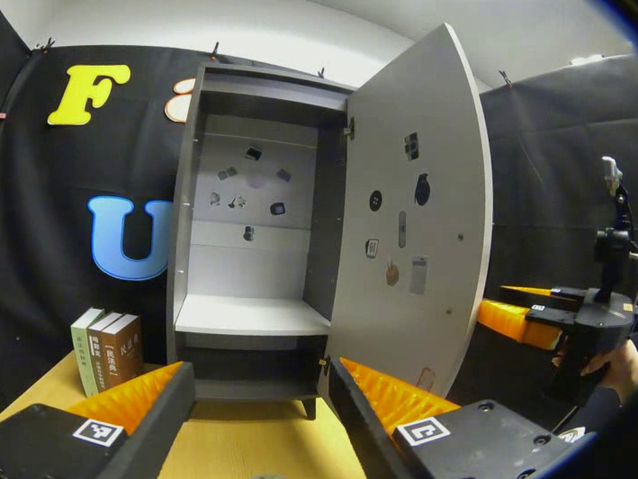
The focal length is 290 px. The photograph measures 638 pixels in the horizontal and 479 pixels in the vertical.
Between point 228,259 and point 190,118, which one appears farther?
point 228,259

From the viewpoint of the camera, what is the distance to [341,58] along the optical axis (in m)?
1.246

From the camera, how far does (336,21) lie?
124.4 cm

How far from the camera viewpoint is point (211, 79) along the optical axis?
1.762ft

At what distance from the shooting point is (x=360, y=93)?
0.569 m

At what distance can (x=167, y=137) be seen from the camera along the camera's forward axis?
884mm

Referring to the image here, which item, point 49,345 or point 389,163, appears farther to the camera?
point 49,345

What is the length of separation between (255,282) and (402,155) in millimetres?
613

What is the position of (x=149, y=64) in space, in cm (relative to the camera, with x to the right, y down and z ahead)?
(-64.0, -81.7, 81.0)

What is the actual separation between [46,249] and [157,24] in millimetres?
1225

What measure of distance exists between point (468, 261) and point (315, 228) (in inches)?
23.18

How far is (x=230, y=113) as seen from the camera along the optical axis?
0.739 meters

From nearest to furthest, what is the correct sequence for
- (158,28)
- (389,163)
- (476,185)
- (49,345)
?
(476,185) < (389,163) < (49,345) < (158,28)

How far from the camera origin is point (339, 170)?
0.696 metres

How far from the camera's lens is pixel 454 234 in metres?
0.323

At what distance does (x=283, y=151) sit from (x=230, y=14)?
1.026 metres

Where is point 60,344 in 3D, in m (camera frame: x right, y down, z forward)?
(-0.924, 0.474, 0.678)

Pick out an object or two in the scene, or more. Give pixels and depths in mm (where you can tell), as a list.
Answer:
- cabinet (249,261): 844 mm
- table (227,459)
